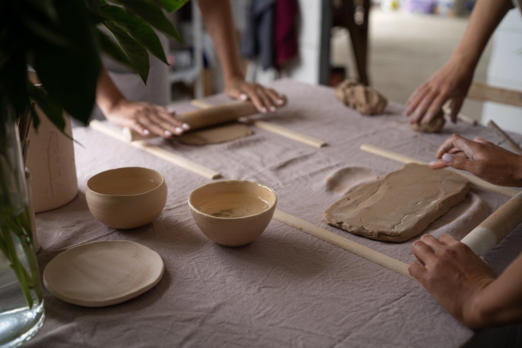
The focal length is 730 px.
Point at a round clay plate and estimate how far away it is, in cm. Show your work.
Position in the image: (102, 272)
Edges: (43, 280), (163, 266)
Span in pixels = sqrt((163 - 43)^2 + (280 - 266)^2) = 121 px
True span: about 17.5 cm
Distance from the camera = focal length * true span / span in pixels = 730 * 17.5 / 121 = 105.6 cm
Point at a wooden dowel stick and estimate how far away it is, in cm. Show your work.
Position in the image: (343, 242)
Edges: (274, 213), (413, 278)
Span in pixels = sqrt((413 - 274)^2 + (278 - 213)^2) = 153 px
True span: about 23.8 cm
Distance from the camera = focal length * true span / span in pixels = 730 * 23.8 / 153 = 113.6 cm
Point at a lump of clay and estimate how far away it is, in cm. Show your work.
Position in the image: (399, 203)
Edges: (326, 222), (467, 183)
Span in pixels = sqrt((467 - 326)^2 + (222 - 183)^2) = 146 px
True span: about 25.0 cm
Distance from the camera = focal length * true span / span in pixels = 730 * 25.0 / 146 = 125.0 cm
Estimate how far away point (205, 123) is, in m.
1.584
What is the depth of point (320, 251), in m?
1.124
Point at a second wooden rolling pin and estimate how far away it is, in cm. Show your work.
Position in the image: (204, 117)
Edges: (125, 135), (284, 99)
Span in pixels = sqrt((284 - 125)^2 + (135 - 99)^2) = 163 px
True span: about 36.0 cm
Distance from the camera = focal length * true span / span in pixels = 730 * 36.0 / 163 = 161.2 cm
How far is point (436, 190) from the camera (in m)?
1.272
